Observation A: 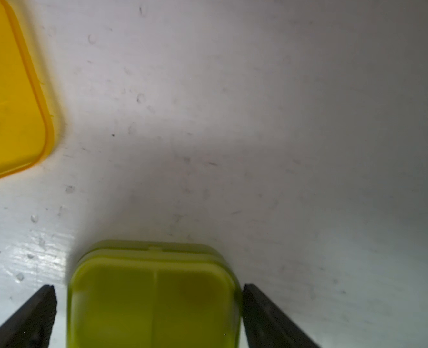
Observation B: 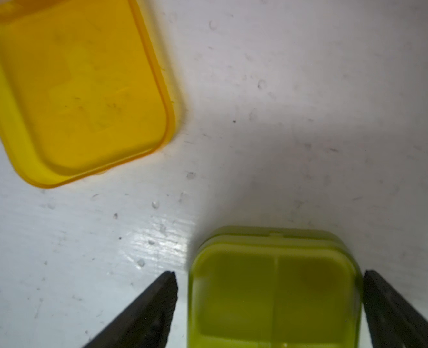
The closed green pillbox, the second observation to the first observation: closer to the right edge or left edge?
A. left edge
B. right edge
A

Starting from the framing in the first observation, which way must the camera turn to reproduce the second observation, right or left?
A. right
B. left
B

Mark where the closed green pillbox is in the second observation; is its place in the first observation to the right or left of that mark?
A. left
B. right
A

